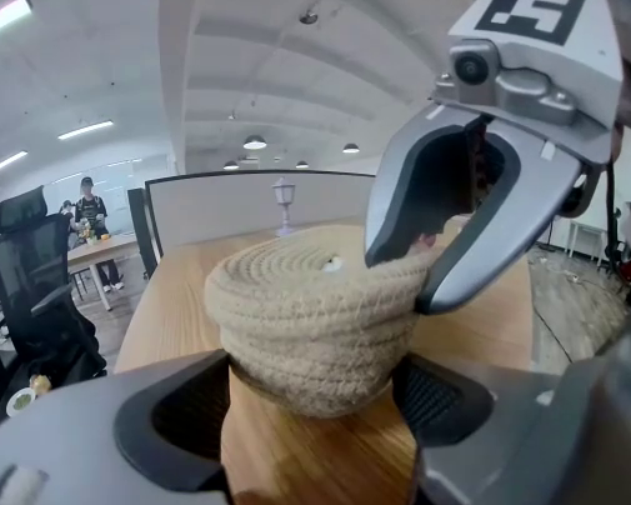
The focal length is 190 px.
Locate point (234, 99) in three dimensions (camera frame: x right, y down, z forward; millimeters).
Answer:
(-2013, -3846, 3796)

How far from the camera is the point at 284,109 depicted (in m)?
4.684

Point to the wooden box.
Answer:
(308, 483)

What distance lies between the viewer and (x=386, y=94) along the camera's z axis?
426.2 centimetres

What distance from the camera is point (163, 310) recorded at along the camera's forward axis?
0.695ft

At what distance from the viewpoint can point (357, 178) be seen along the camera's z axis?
1057mm

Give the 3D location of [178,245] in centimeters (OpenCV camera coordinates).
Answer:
(-51.3, -3.0, 61.7)

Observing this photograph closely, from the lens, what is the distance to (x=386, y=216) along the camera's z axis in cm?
11.2

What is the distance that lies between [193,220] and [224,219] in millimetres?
118

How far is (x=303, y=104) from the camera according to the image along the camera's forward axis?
178.98 inches

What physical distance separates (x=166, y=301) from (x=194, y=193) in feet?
1.718

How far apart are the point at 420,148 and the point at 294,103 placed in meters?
5.956

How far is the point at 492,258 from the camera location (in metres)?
0.078

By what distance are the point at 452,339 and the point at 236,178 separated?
0.792 metres

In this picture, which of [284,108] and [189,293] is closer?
[189,293]

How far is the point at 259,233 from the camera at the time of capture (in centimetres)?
71.8

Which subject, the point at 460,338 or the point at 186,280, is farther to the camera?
the point at 186,280

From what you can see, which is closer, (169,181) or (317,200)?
(169,181)
